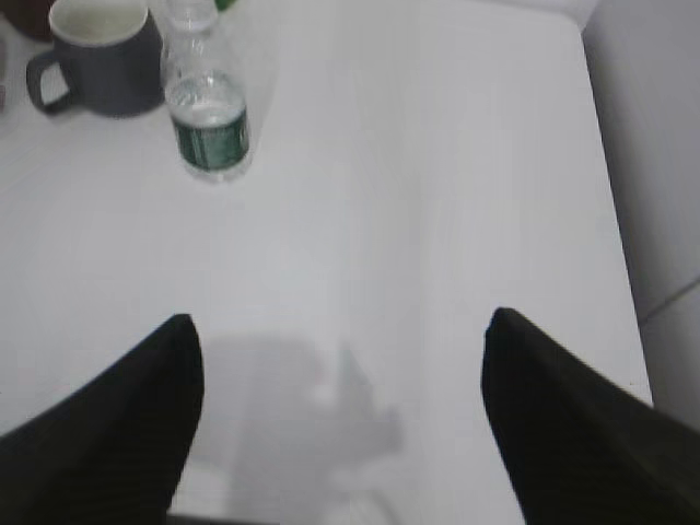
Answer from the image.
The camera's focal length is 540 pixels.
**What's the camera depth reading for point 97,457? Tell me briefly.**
The distance between the lens and point 97,457 is 2.8 inches.

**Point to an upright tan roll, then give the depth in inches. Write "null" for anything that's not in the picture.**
null

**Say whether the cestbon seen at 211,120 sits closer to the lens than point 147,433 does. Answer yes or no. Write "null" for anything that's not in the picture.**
No

